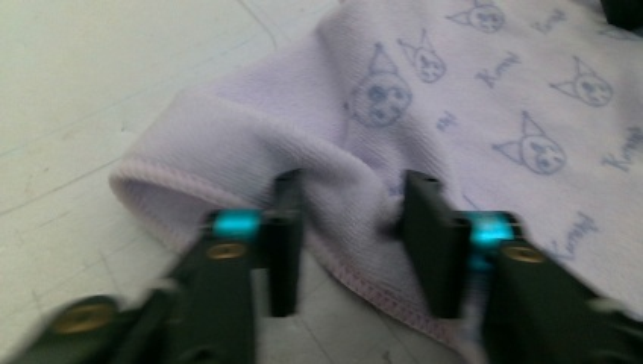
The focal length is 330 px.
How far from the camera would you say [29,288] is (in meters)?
0.10

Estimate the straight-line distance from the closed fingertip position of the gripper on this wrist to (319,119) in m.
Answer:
0.03

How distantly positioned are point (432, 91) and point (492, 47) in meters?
0.05

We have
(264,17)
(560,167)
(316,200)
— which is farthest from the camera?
(264,17)

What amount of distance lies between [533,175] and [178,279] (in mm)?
114

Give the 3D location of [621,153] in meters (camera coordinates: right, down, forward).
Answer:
(0.114, -0.011, 0.124)

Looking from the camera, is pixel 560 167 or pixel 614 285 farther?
pixel 560 167

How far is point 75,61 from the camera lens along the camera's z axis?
0.14 m

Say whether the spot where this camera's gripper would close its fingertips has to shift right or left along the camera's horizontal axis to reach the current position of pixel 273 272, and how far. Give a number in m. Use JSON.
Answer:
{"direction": "left", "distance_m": 0.020}

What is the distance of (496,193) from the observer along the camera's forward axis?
106mm

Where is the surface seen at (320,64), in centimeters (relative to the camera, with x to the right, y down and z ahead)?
(0.0, -4.9, 13.7)

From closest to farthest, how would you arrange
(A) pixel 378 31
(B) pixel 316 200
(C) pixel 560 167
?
(B) pixel 316 200 → (C) pixel 560 167 → (A) pixel 378 31

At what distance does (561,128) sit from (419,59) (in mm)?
64

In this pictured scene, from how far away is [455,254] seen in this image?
7.2cm

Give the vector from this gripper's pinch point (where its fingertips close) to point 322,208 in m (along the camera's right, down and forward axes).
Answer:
(-0.009, 0.000, -0.019)

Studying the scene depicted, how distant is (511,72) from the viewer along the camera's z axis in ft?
0.49

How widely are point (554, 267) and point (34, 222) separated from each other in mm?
148

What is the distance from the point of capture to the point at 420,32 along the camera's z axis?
15.8cm

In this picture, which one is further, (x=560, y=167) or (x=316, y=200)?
(x=560, y=167)

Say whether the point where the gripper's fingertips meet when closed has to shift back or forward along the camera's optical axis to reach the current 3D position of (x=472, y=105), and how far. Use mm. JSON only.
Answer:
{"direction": "forward", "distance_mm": 19}

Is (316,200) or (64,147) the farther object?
(64,147)

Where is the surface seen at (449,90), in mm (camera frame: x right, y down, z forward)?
(53, -38, 137)

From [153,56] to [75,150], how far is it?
0.05 meters

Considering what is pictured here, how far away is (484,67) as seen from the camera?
0.15 m

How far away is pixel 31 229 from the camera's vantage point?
4.20 inches

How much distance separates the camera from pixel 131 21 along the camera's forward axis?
6.07 inches

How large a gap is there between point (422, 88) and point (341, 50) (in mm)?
36
